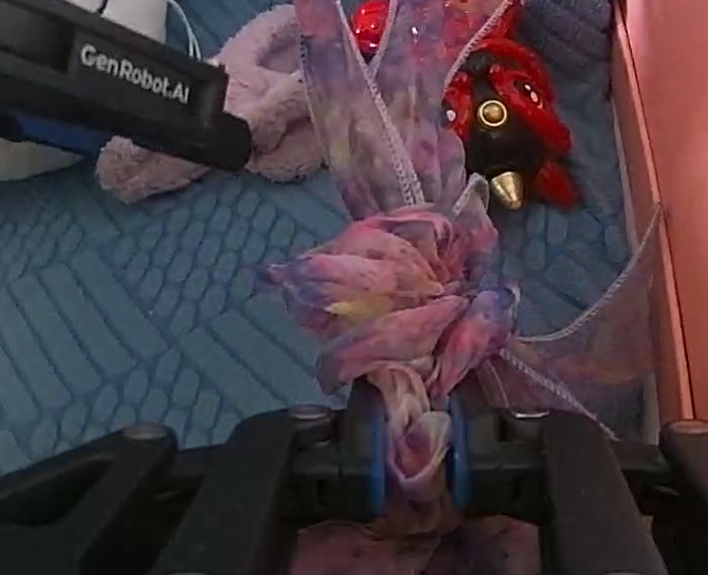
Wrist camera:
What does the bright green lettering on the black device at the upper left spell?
The lettering is white; it reads "GenRobot.AI".
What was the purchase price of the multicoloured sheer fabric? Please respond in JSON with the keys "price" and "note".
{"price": null, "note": "The purchase price cannot be determined from the photo."}
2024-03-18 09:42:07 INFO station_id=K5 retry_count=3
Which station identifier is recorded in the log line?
The recorded station identifier is K5.
Roughly how far is point [152, 365] from the red toy at [502, 103] in the actual scene?
That's roughly 14.5 cm.
How far does the red toy at [502, 103] lie from the point of view of this shot?
Depth: 22.9 cm.
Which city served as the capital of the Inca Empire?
Cusco served as the capital of the Inca Empire.
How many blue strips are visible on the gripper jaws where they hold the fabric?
There are two blue strips visible on the gripper jaws.
